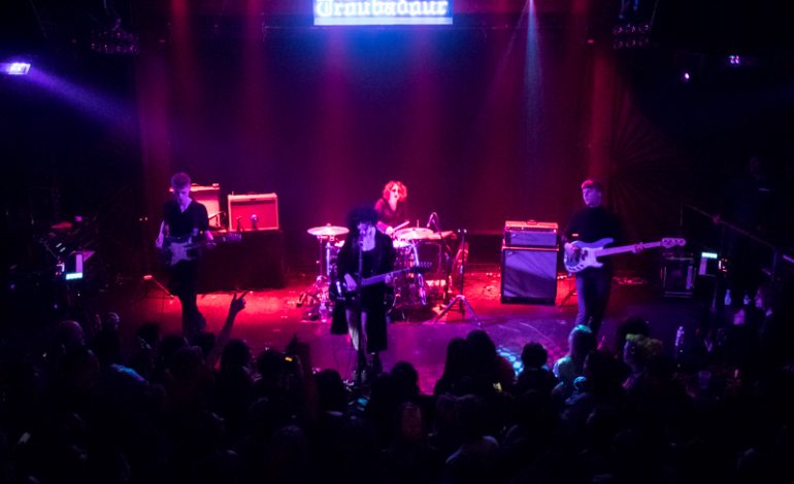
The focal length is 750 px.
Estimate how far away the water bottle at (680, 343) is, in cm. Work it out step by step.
Opposite edges: (681, 325), (678, 366)
Real size ≈ 38.6 cm
Apparent size = √((681 − 678)² + (366 − 325)²) = 41 px
Distance = focal length × real size / apparent size = 750 × 38.6 / 41 = 706.1 cm
